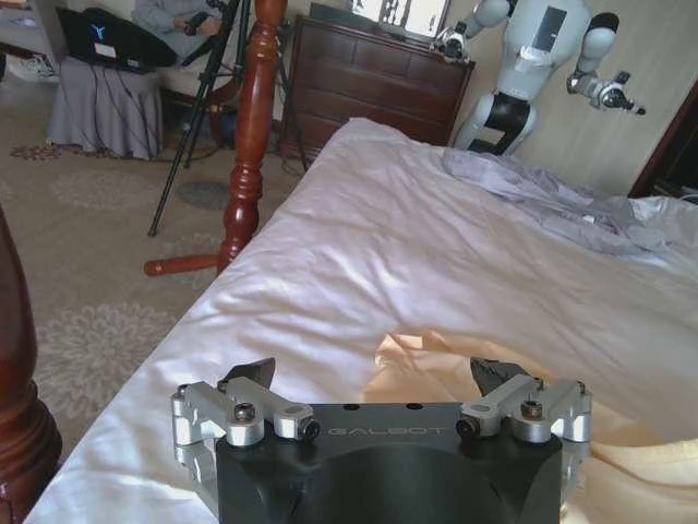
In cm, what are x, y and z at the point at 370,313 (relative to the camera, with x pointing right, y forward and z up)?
(2.5, 56.2, -6.1)

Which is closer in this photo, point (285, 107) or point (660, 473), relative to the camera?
point (660, 473)

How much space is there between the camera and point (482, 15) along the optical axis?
1691mm

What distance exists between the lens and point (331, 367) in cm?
45.0

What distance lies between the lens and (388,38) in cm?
268.1

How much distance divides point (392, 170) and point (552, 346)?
2.174 ft

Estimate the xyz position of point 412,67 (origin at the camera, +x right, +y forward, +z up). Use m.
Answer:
(0.395, 2.762, 1.290)

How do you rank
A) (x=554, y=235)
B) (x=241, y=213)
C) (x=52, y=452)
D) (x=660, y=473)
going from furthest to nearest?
(x=241, y=213), (x=554, y=235), (x=52, y=452), (x=660, y=473)

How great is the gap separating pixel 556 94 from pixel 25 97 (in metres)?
3.64

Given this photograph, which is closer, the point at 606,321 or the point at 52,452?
the point at 52,452

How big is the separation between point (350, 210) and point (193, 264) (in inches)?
33.22

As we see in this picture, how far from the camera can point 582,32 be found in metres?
1.60

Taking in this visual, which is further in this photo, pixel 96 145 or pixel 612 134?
pixel 612 134

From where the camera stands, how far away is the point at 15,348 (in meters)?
0.39

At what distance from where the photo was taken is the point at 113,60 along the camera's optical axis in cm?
218.5

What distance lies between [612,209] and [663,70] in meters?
2.67

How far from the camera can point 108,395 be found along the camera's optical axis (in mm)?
1067

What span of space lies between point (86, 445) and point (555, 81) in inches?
140.74

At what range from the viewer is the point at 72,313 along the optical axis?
1272 mm

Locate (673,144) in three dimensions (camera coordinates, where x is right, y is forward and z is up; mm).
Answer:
(2331, 3091, 888)

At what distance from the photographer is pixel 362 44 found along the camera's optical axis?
2.71 m

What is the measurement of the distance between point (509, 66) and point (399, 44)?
46.86 inches

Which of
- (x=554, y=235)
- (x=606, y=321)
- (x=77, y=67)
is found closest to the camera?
(x=606, y=321)
